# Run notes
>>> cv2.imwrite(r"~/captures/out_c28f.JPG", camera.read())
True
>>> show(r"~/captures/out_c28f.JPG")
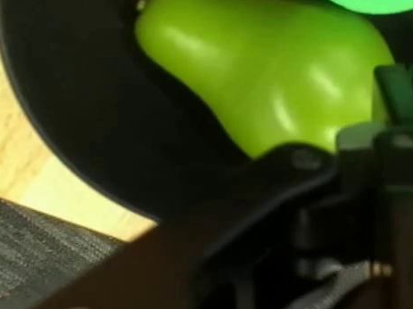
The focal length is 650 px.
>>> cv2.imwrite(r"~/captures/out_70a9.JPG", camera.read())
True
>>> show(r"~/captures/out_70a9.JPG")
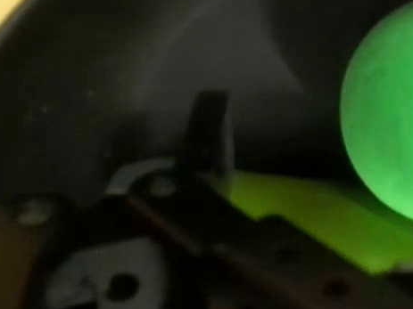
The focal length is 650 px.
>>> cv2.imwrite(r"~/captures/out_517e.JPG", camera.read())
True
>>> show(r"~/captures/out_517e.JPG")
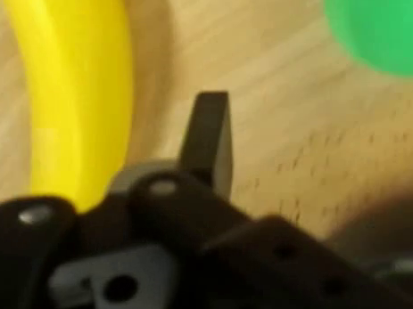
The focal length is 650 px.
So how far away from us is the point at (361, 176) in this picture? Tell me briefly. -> It's about 282 mm away.
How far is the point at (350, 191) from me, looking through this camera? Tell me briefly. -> About 287 mm.
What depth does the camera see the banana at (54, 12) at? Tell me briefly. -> That's 230 mm.
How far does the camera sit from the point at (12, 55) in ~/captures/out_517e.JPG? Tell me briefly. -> I'd estimate 282 mm.
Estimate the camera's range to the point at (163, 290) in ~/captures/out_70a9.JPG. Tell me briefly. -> 111 mm.
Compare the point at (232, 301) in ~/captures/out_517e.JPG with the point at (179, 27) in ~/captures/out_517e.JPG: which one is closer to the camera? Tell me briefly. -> It's the point at (232, 301) in ~/captures/out_517e.JPG.
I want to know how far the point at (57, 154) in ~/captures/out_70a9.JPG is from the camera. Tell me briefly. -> 191 mm from the camera.
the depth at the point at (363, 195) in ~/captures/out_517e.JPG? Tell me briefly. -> It's 286 mm away.
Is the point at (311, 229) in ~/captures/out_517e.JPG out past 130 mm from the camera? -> yep
